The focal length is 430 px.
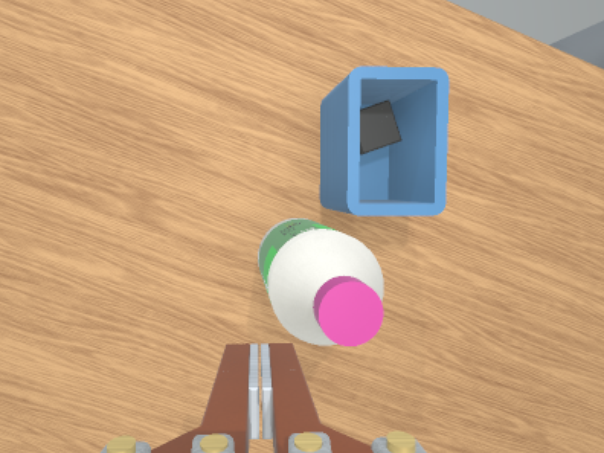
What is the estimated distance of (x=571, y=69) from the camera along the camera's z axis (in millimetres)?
381

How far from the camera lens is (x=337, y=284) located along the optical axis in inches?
7.79

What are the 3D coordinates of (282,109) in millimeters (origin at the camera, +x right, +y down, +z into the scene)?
(-17, -95, 343)

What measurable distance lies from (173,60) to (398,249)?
0.785 ft

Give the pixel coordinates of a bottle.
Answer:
(310,272)

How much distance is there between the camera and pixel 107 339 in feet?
1.104

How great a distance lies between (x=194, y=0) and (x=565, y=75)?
1.020ft

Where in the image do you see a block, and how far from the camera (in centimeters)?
[377,127], 32.2 centimeters

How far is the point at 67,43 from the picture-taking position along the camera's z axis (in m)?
0.311

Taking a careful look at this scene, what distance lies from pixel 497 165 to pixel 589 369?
0.198 m

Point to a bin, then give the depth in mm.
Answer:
(395, 163), 344 mm

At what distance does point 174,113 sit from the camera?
0.329 metres

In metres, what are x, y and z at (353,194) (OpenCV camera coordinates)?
(0.031, -0.020, 0.273)

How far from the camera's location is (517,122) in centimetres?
37.7

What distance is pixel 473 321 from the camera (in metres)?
0.387

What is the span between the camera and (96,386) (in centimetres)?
33.8

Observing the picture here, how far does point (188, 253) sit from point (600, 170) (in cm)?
35.4
